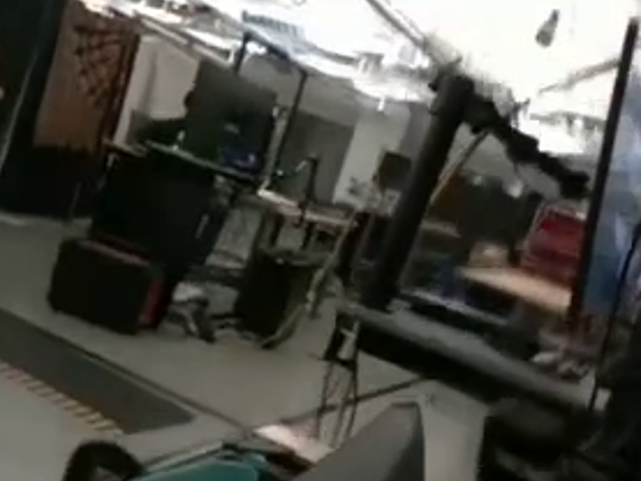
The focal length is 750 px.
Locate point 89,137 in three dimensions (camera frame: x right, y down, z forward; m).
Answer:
(-1.532, -0.687, 5.592)

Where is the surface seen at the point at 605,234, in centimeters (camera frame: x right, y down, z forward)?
(43.4, -1.1, 109.8)

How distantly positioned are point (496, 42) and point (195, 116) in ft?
6.638

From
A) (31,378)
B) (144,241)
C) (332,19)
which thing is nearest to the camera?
(31,378)

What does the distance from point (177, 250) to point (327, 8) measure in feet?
6.733

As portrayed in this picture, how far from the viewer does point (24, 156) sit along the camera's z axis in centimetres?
531.6

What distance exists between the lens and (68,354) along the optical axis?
144.45 inches

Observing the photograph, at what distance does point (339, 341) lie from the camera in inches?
48.30

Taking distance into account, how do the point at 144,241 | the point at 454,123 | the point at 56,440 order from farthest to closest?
the point at 144,241 → the point at 56,440 → the point at 454,123

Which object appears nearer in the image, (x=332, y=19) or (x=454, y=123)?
(x=454, y=123)

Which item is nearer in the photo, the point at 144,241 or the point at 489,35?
the point at 144,241

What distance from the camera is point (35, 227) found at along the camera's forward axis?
5846 mm

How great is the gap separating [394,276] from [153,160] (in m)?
3.614

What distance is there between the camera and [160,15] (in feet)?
18.181

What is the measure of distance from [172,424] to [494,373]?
2.339m

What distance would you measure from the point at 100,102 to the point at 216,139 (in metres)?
1.225

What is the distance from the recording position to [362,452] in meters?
0.086

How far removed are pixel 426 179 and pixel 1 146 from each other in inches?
178.54

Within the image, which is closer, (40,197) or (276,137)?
(276,137)

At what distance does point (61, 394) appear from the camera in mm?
3173

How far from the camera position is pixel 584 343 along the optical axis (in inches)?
43.58

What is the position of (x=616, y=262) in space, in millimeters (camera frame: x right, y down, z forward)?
(460, 32, 1112)

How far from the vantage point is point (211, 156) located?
4.789 m
